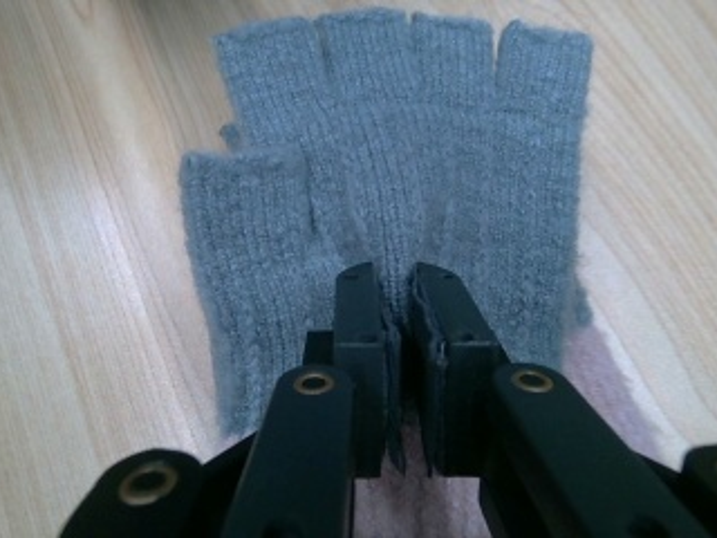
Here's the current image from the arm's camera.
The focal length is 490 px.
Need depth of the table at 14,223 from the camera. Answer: 15.2 cm.
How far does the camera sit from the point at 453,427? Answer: 7.6 cm.
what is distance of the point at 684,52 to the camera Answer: 17.8 cm.
